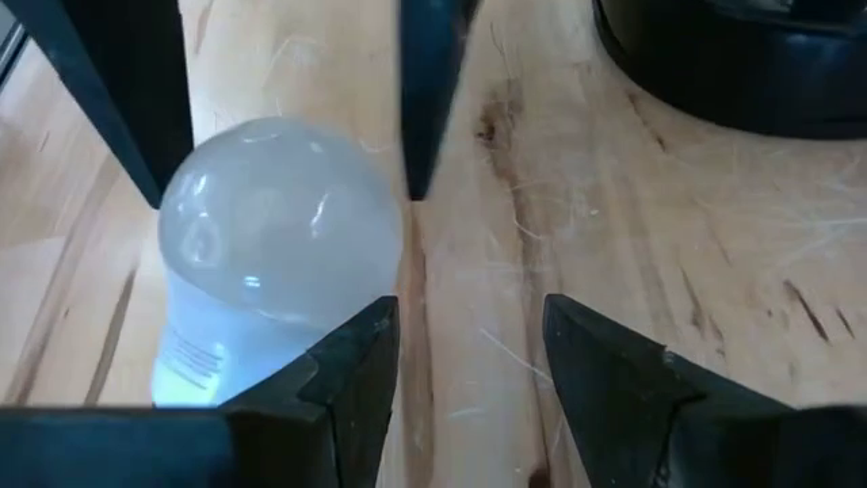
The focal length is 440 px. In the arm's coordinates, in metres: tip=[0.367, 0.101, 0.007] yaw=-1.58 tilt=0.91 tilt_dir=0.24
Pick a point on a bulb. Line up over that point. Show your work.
Bulb: at (281, 236)
Where the gripper would land: (484, 330)
Error right in the image ≈ -0.033 m
Error up in the image ≈ 0.010 m
Image right, in the arm's axes = (cos(yaw), sin(yaw)) = (cos(-1.58), sin(-1.58)) = (-0.009, -1.000)
Image up, in the arm's axes = (-sin(yaw), cos(yaw)) = (1.000, -0.009)
Move = error right × image right + error up × image up = -0.033 × (-0.009, -1.000) + 0.010 × (1.000, -0.009) = (0.010, 0.033) m
New position = tip + move = (0.367, 0.101) + (0.010, 0.033) = (0.377, 0.134) m
Length of the move = √(0.010² + 0.033²) = 0.034 m
Lined up already (within 0.02 m)? 0.034 ≥ 0.02, so no
